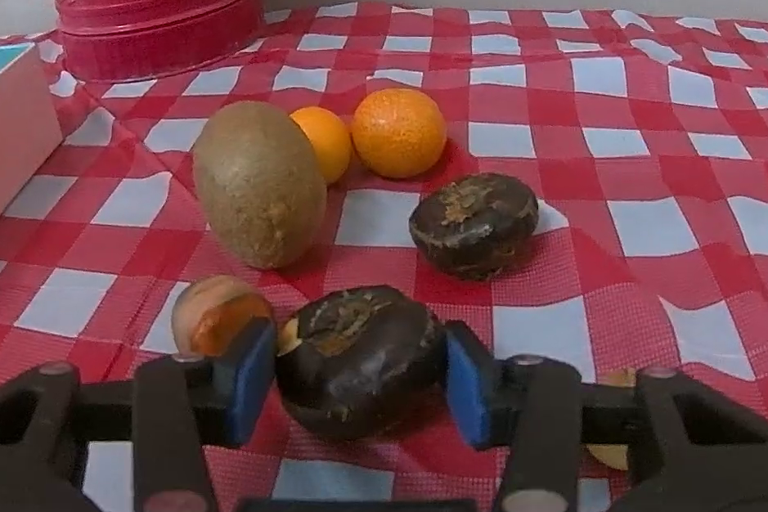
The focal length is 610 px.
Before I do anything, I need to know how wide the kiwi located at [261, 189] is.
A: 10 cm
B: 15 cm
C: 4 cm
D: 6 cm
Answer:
C
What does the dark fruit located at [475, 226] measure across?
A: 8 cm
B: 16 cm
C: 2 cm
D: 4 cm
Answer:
D
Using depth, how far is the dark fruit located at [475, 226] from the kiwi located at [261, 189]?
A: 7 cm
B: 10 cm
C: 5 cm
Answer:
A
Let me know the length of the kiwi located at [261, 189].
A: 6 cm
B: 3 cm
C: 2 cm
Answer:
A
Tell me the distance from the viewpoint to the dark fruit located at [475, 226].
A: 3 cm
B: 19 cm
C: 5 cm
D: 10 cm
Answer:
B
